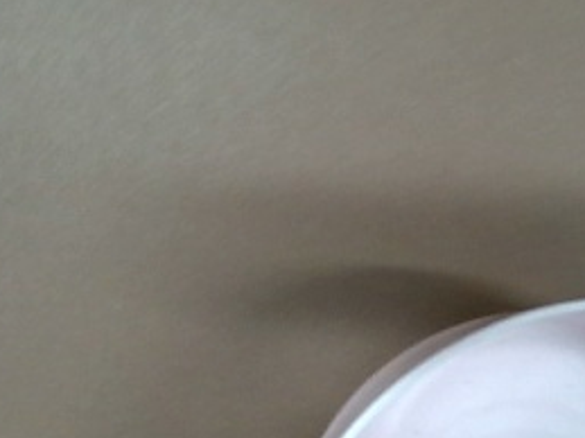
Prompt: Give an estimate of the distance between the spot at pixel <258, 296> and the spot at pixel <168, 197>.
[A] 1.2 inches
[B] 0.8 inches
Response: A

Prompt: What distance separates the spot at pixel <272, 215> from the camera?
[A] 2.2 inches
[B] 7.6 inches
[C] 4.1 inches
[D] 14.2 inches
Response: B

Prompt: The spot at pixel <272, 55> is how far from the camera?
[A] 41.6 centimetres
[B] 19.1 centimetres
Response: B

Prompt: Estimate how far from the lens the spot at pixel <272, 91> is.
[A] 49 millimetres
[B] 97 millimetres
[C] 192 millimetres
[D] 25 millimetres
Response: C

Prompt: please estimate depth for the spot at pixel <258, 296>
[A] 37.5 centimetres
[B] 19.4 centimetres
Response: B

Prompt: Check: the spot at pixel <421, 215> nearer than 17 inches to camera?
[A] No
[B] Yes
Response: B

